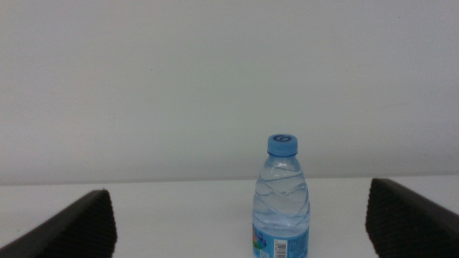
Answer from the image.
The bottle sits thirty-three centimetres from the camera.
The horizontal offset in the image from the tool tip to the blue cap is five centimetres right.
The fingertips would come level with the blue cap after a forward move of twenty centimetres.
